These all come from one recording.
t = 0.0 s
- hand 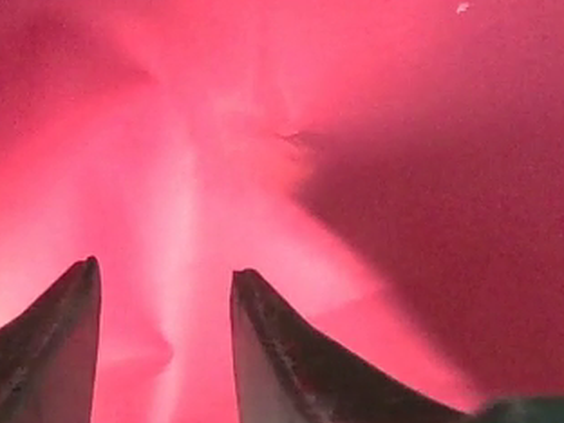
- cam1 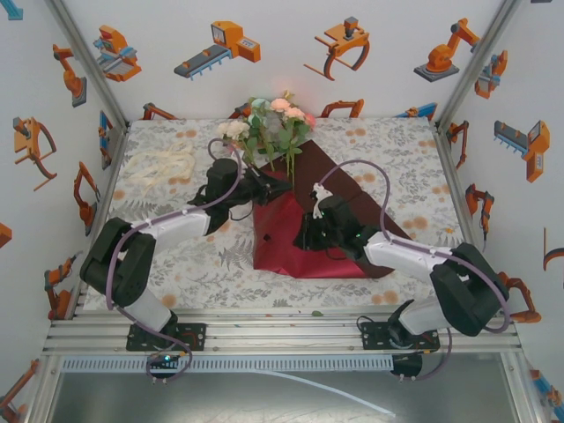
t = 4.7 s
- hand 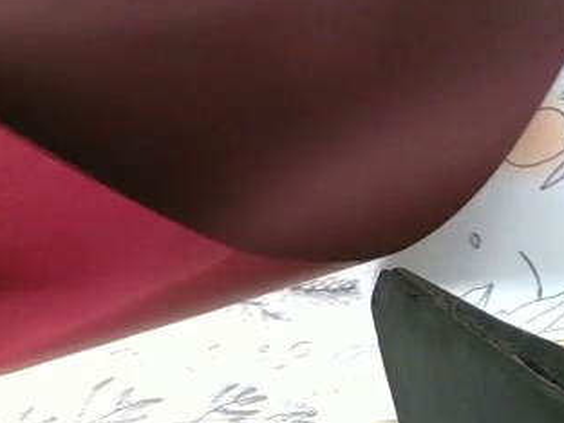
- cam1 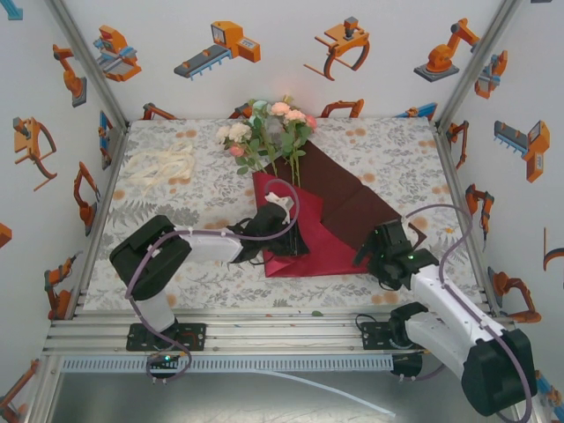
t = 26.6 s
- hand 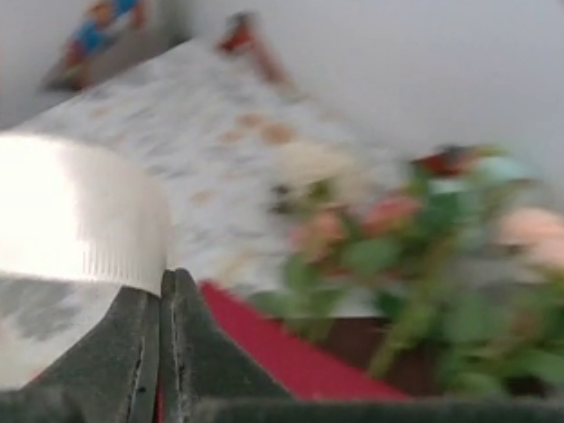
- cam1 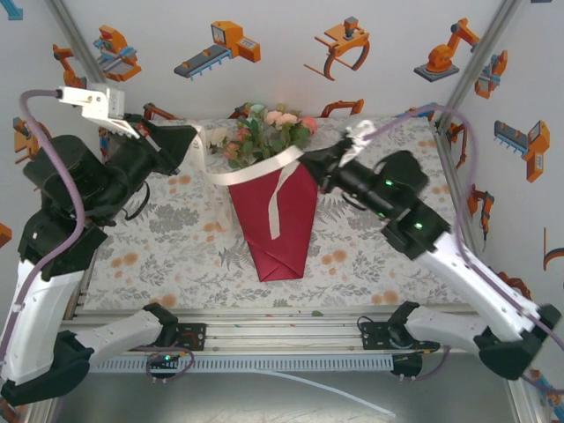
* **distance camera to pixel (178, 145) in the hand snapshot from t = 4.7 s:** 14.5 centimetres
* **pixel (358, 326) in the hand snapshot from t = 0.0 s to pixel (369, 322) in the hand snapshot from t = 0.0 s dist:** 0.3 centimetres
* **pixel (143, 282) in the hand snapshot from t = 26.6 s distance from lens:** 13.0 centimetres
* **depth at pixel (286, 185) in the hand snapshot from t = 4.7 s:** 14.6 centimetres
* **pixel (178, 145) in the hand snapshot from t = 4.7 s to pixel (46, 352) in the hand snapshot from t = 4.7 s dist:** 6.0 centimetres
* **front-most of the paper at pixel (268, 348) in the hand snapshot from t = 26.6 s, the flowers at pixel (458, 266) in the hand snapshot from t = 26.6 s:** the paper
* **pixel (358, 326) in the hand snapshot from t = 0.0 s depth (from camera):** 18.9 centimetres
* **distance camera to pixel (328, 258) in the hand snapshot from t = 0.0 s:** 18.8 centimetres
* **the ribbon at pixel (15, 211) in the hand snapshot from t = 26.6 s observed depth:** 13.3 centimetres
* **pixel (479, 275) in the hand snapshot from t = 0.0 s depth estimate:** 17.7 centimetres
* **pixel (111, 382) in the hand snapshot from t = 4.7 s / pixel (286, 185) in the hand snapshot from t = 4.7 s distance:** 7.9 centimetres
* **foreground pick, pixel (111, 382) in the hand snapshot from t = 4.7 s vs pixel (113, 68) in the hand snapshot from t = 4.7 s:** pixel (113, 68) in the hand snapshot from t = 4.7 s
